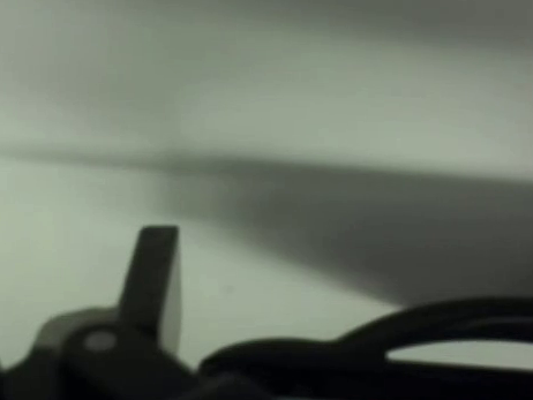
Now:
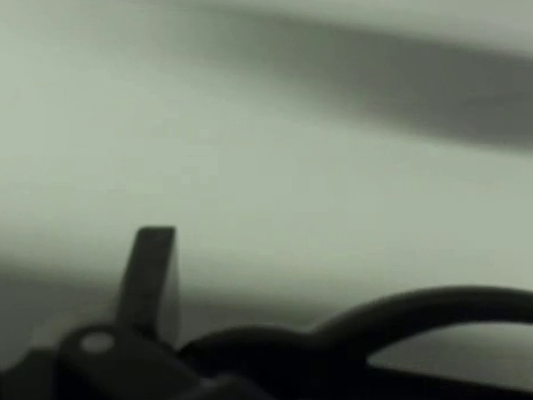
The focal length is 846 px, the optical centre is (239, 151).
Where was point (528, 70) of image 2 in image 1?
out of view
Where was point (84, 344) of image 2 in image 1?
on the gripper
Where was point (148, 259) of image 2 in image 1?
on the gripper
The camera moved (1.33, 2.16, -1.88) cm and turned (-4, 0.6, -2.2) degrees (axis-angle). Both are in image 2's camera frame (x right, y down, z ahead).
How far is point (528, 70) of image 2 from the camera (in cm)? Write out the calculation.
Same point in image 1: out of view, so can't triangulate
Depth by eye: about 19.6 cm
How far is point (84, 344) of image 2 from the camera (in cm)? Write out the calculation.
Same point in image 1: it moves with the camera, so can't triangulate
Depth by eye: about 11.5 cm
